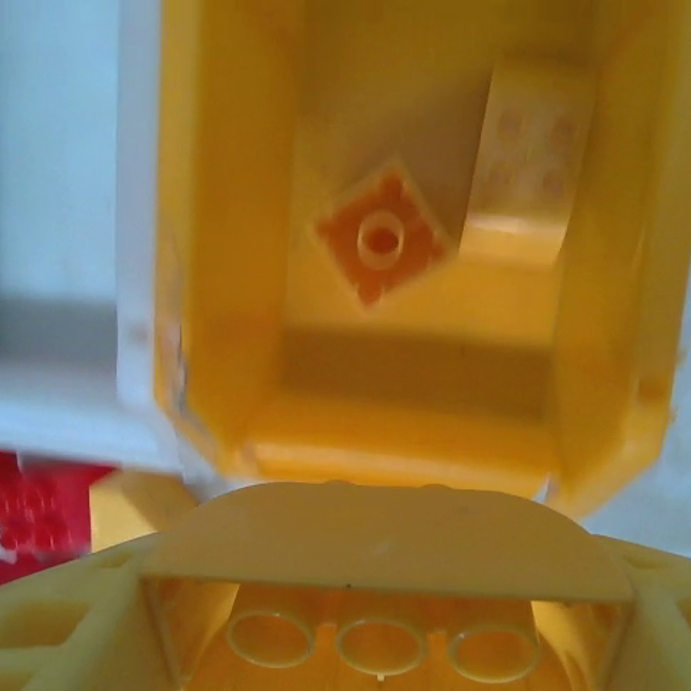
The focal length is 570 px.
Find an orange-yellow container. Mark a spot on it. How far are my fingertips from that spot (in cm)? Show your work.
Where the fingertips would meet: pixel (369, 565), depth: about 9.3 cm
Orange-yellow container: pixel (491, 375), depth: about 20.5 cm
Ahead = object depth - fingertip depth = 20.5 - 9.3 = 11.2 cm
Right of the fingertips: about 4.5 cm
Down from the fingertips: about -2.7 cm
Total distance = sqrt(ahead^2 + right^2 + down^2) = sqrt(11.2^2 + 4.5^2 + (-2.7)^2) = 12.4 cm
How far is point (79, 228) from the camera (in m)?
0.220
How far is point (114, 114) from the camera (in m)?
0.210
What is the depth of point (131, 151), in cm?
13.3
